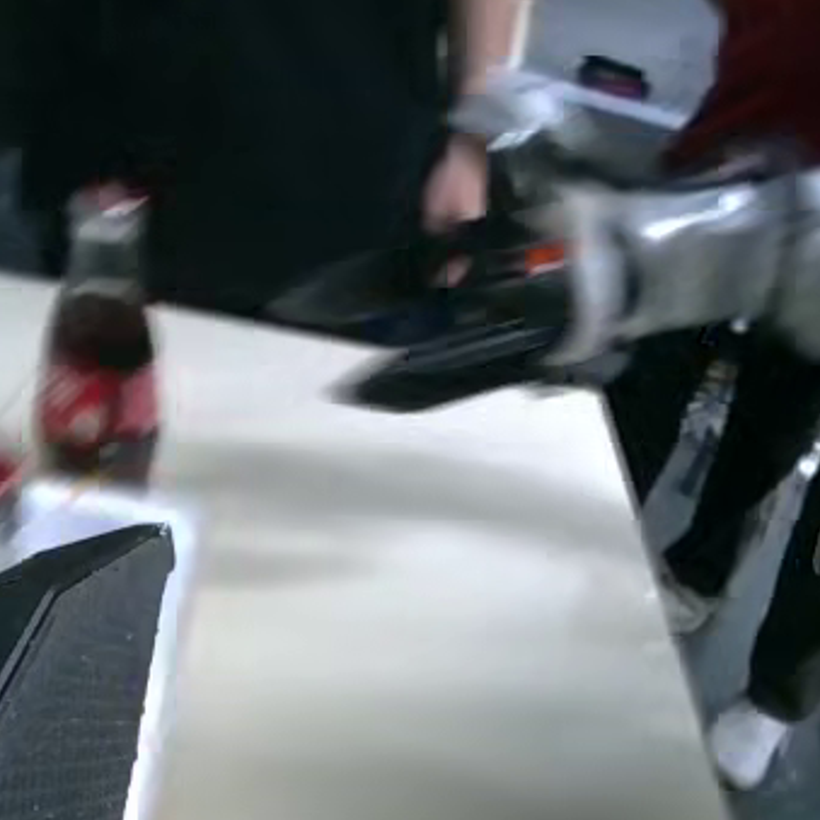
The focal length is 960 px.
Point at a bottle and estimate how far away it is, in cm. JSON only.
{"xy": [100, 414], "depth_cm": 42.8}
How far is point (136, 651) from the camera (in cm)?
9.1
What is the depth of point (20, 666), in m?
0.068
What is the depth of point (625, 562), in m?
0.570
